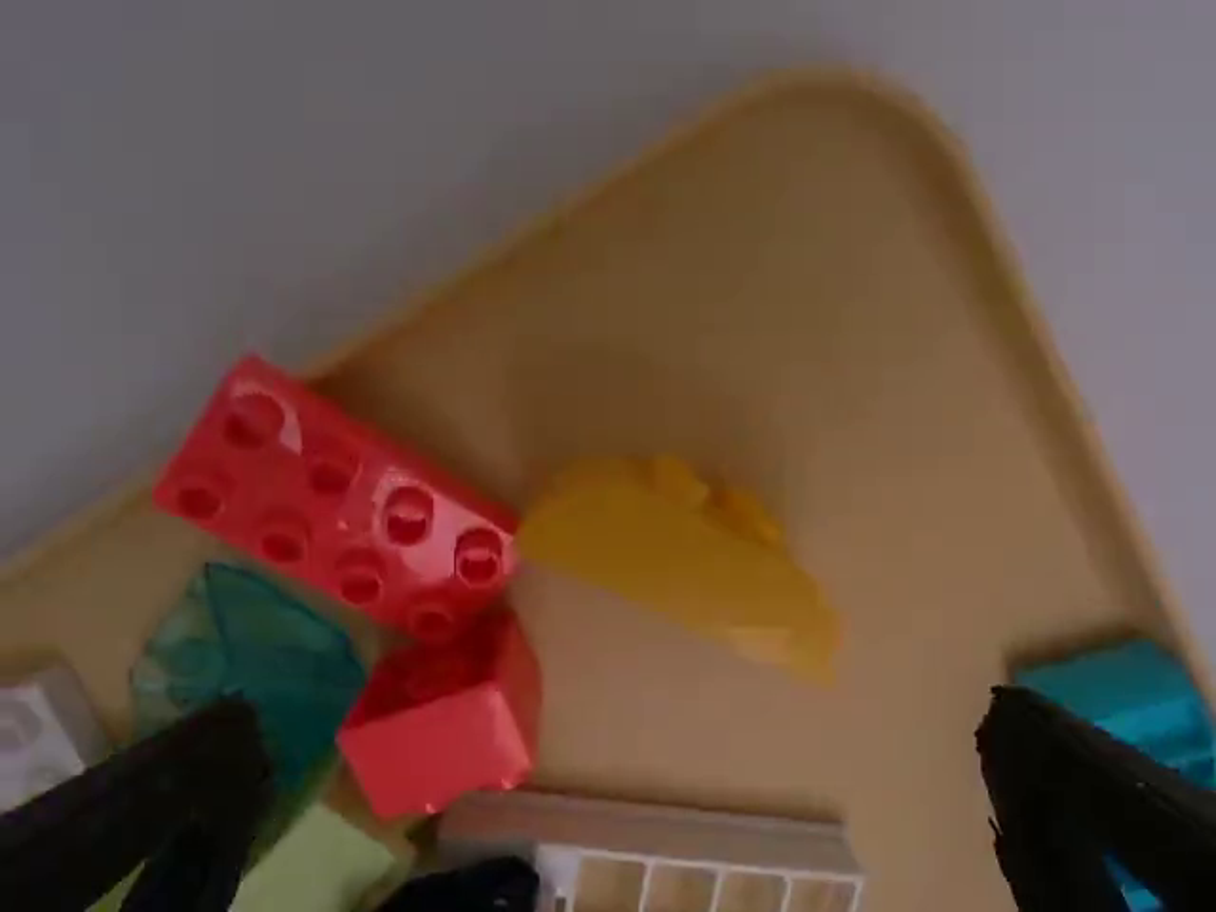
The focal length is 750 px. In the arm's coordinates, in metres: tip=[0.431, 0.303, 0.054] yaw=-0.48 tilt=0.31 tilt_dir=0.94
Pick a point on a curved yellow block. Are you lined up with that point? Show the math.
Curved yellow block: at (675, 555)
Going straight down, the gripper lands at: (617, 618)
Error right in the picture ≈ 0.011 m
Error up in the picture ≈ 0.011 m
Picture right, in the arm's axes = (cos(yaw), sin(yaw)) = (cos(-0.48), sin(-0.48)) = (0.887, -0.462)
Picture up, in the arm's axes = (-sin(yaw), cos(yaw)) = (0.462, 0.887)
Move = error right × picture right + error up × picture up = 0.011 × (0.887, -0.462) + 0.011 × (0.462, 0.887) = (0.015, 0.005) m
Goal = tip + move = (0.431, 0.303) + (0.015, 0.005) = (0.446, 0.308) m
Length of the move = √(0.015² + 0.005²) = 0.016 m
Lined up (within 0.02 m)? 0.016 < 0.02, so yes
